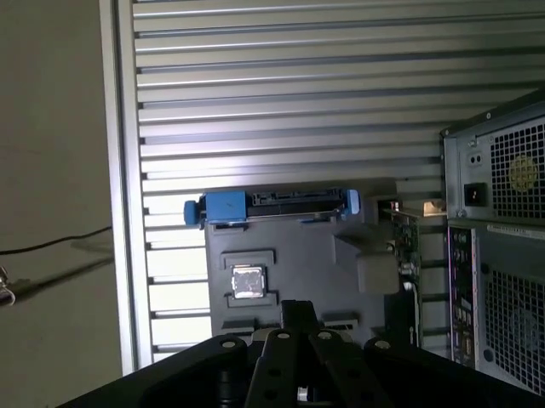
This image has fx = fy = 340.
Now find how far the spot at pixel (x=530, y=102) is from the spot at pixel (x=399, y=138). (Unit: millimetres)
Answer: 141 mm.
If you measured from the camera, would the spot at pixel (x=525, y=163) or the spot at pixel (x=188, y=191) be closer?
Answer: The spot at pixel (x=525, y=163).
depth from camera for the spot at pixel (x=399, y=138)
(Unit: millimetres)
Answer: 380 mm.
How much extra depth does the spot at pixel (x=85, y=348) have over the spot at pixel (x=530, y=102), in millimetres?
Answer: 927 mm.
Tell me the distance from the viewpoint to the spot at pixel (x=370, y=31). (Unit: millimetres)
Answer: 377 mm.
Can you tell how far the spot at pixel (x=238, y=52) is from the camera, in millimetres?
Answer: 378 mm.
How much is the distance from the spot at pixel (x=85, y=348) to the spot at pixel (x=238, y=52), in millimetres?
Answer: 1215 mm.
